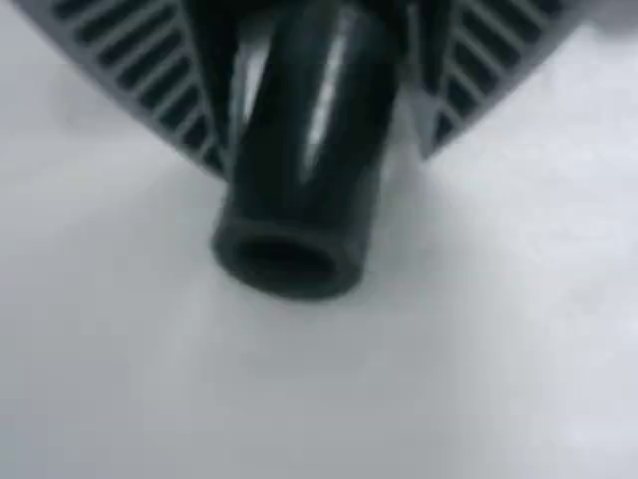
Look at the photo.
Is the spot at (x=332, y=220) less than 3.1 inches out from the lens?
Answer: Nope.
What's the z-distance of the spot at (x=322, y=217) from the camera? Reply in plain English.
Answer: The spot at (x=322, y=217) lies at roughly 4.0 inches from the camera.
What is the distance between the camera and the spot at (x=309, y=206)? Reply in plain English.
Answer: Along the camera's viewing axis, the spot at (x=309, y=206) is 3.9 inches out.
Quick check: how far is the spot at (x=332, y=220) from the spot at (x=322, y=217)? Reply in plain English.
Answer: The spot at (x=332, y=220) and the spot at (x=322, y=217) are 0.1 inches apart.
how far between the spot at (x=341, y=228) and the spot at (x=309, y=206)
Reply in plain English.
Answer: The Euclidean distance from the spot at (x=341, y=228) to the spot at (x=309, y=206) measures 0.4 inches.
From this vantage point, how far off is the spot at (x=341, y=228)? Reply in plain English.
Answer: The camera depth at the spot at (x=341, y=228) is 4.0 inches.
